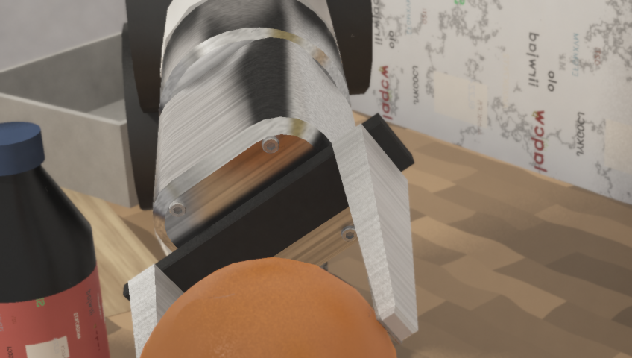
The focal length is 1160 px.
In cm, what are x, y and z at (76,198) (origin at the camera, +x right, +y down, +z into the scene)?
(-17.1, 1.4, 82.5)

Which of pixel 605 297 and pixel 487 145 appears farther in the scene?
pixel 487 145

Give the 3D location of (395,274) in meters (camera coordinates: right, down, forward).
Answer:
(0.019, 0.023, 0.276)

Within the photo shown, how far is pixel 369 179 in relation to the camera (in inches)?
11.90

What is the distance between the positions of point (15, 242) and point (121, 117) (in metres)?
0.515

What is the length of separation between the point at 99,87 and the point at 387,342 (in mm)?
775

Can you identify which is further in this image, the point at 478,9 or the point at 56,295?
the point at 478,9

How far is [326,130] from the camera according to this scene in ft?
1.115

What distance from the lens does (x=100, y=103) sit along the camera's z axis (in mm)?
1007

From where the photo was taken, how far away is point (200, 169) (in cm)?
33.4

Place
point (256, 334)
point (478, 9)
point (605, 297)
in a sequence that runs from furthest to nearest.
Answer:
1. point (478, 9)
2. point (605, 297)
3. point (256, 334)

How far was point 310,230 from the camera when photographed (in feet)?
1.111

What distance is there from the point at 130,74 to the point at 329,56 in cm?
13.8

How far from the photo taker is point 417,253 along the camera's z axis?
2.336 ft

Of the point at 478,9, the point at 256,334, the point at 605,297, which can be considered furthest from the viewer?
the point at 478,9

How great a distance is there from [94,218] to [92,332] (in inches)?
11.58

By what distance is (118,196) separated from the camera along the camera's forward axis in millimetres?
808

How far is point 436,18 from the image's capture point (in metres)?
0.919

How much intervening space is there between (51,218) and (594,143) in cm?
46.3

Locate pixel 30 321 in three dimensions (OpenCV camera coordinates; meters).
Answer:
(-0.119, 0.059, 0.482)

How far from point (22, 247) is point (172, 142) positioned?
0.144 metres

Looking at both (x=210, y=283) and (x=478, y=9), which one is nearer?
(x=210, y=283)

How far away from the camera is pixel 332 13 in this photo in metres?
0.453
